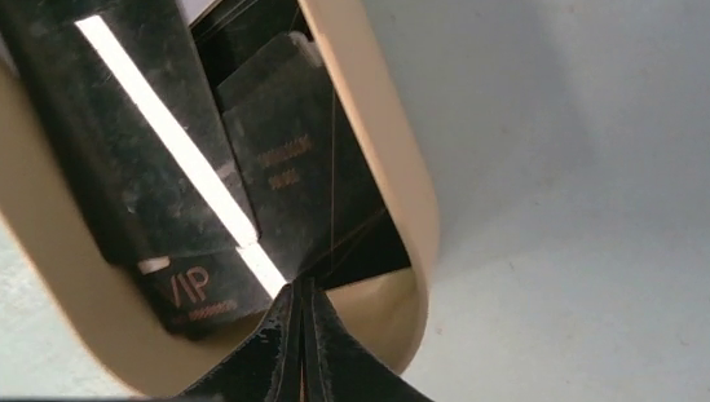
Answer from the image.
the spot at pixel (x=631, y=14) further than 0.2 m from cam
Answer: Nope
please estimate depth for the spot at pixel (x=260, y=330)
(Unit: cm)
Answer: Approximately 10.3 cm
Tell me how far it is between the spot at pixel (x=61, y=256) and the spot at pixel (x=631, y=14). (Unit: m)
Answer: Approximately 0.155 m
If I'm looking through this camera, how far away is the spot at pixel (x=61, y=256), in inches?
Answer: Approximately 6.0 in
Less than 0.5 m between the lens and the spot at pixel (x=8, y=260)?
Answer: Yep
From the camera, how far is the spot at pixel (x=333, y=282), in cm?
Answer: Approximately 15.1 cm
